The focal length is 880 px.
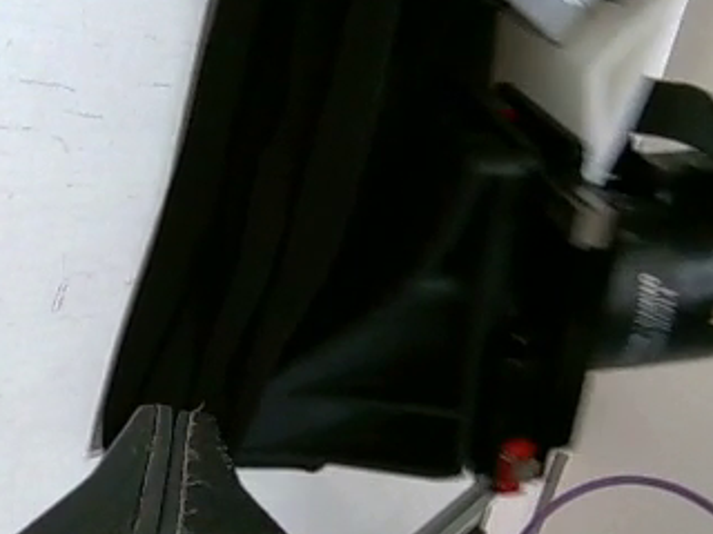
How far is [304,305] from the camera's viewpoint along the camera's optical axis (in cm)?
24.7

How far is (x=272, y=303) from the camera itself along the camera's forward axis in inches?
9.73

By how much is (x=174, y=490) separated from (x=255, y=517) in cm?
1.3

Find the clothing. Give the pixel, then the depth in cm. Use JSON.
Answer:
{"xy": [292, 190], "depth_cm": 24.4}

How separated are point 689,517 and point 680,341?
2.177ft

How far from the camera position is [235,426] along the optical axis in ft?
0.83

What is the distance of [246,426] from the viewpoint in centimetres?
25.4

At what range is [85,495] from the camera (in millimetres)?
98

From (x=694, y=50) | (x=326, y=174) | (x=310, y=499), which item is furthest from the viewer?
(x=694, y=50)

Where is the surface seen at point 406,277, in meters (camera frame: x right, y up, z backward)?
(0.012, -0.003, -0.234)

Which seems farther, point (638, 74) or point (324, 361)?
point (324, 361)

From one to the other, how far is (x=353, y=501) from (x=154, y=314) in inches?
9.21

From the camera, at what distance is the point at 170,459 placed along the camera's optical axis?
11.4cm

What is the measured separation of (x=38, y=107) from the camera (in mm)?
180

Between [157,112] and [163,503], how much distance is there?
13.7 centimetres

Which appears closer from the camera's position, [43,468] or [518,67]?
[43,468]

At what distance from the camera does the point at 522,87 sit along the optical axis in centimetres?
24.3

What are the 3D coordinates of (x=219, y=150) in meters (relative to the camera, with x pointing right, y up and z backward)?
(-0.036, 0.031, -0.230)
